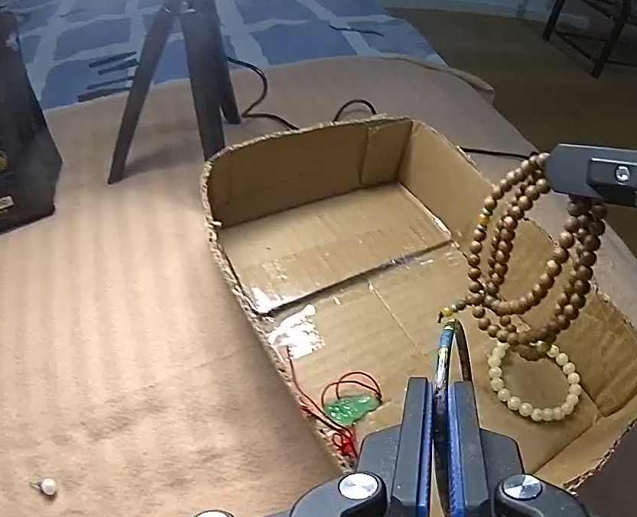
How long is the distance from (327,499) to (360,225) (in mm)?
274

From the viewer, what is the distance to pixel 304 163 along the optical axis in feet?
1.081

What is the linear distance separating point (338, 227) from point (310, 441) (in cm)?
15.5

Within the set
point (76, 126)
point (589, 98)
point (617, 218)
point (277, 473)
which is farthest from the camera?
point (589, 98)

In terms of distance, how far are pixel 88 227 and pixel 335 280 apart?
0.643 ft

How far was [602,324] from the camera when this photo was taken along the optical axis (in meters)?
0.236

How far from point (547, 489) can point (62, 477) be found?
0.247 meters

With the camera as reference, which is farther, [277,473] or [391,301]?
[391,301]

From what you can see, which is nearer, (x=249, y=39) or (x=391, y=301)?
(x=391, y=301)

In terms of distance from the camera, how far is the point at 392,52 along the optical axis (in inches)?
23.15

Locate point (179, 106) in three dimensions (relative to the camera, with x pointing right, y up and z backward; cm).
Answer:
(-14.5, 14.9, -44.2)

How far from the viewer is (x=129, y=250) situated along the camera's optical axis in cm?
32.0

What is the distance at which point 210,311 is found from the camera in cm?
29.1

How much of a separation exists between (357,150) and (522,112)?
3.463 feet

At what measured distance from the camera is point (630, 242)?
859 millimetres

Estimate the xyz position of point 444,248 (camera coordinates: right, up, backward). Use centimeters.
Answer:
(9.0, 0.7, -33.1)

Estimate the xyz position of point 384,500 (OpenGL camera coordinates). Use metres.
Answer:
(0.010, -0.043, -0.075)

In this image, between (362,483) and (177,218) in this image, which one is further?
(177,218)

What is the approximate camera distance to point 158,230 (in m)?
0.335

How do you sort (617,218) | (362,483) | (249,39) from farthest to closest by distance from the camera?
(617,218) > (249,39) > (362,483)

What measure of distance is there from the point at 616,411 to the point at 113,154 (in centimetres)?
43.7

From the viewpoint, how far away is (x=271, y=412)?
9.77 inches

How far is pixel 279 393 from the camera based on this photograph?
0.256 meters
